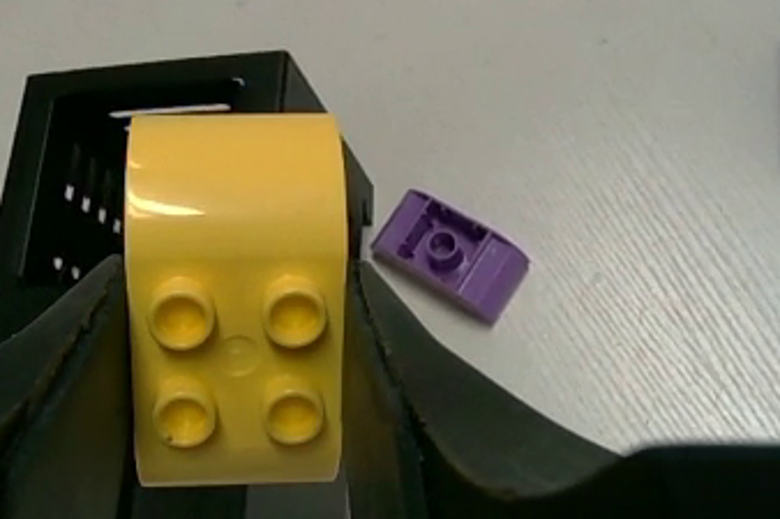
Would a gripper entering from the left border of the photo reach the yellow lego at pixel (236, 197) sooner than one entering from the right border? Answer: yes
If I'm facing the camera, should I look to my left or right of the purple lego at pixel (430, 243) to find the yellow lego at pixel (236, 197)? Answer: right
